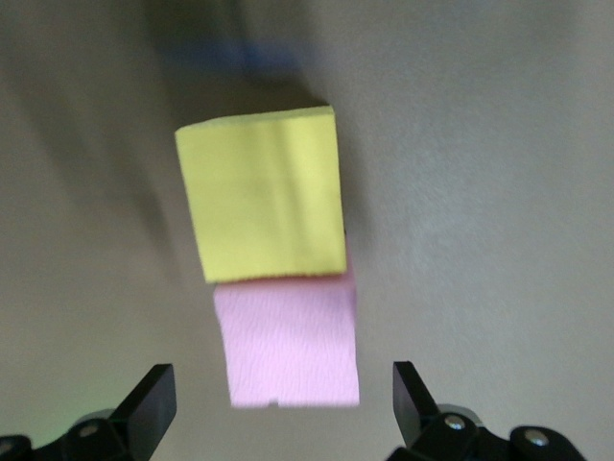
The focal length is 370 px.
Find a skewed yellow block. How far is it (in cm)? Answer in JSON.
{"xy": [261, 172], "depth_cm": 13.2}
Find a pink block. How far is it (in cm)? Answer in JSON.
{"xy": [286, 327], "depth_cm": 15.1}
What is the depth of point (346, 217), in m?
0.20
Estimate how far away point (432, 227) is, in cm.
20.0
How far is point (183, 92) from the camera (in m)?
0.18
